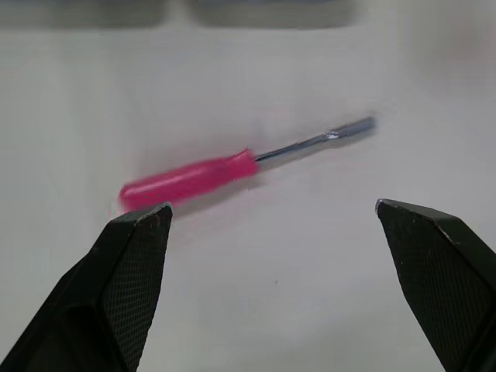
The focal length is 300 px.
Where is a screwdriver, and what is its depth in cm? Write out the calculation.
Pixel: (233, 170)
Opposite edges: (120, 202), (375, 126)
Apparent size = sqrt((375 - 120)^2 + (202 - 126)^2) = 266 px
True size ≈ 16.6 cm
Distance from the camera = focal length * true size / apparent size = 300 * 16.6 / 266 = 18.7 cm
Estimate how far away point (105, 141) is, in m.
0.178
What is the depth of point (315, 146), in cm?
19.4
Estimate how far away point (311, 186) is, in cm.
19.4
